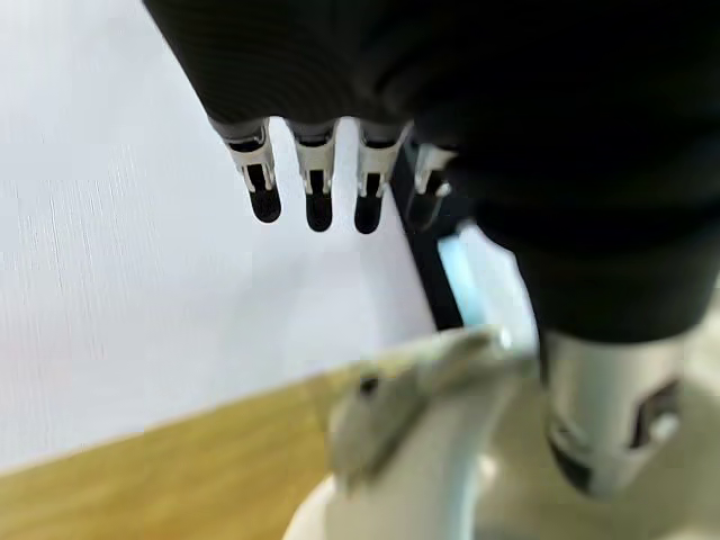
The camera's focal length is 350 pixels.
pixel (654, 487) depth from viewpoint - 128 mm
farther item, pixel (375, 116) vs pixel (350, 435) - pixel (350, 435)
depth at pixel (150, 127) - 171 mm
